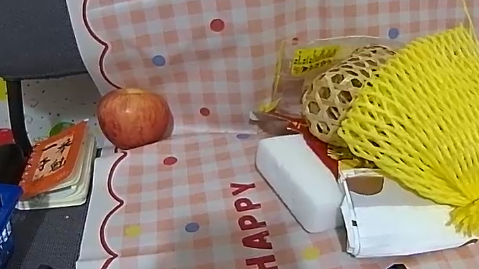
Which of the apple at (134, 117) or the white foam block at (291, 168) survives longer if the picture is cropped downward from its top? The white foam block.
If the gripper ignored the item closer to the image's bottom edge, which of the apple at (134, 117) or the white foam block at (291, 168) would it pick? The apple.
If a cover slid in from the right edge of the image, would the white foam block at (291, 168) be hidden before or after the apple at (134, 117)? Before.
Name the side of the white foam block at (291, 168) where the small orange booklet at (53, 159) isn't, right or left. Right.
Would swinging the camera right bring the small orange booklet at (53, 159) closer to the middle of the image? No.
